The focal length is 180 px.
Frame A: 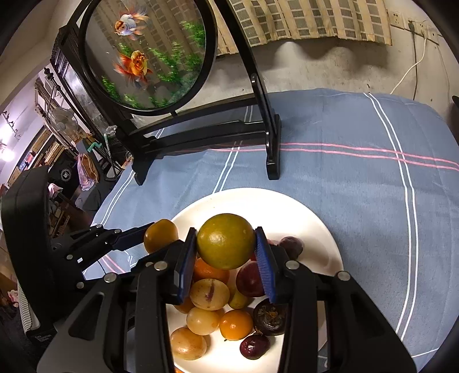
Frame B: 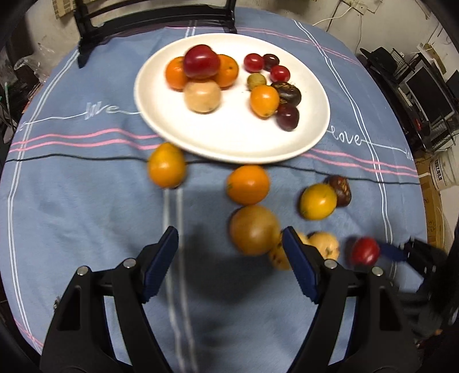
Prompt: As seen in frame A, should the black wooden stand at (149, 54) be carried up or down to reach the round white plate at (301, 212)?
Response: Down

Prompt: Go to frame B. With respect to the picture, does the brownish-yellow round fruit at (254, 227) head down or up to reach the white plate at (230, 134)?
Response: Up

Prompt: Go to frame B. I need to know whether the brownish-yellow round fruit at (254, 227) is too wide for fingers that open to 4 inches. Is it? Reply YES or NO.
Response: NO

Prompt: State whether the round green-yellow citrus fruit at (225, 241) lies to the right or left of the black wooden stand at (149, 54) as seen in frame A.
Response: Right

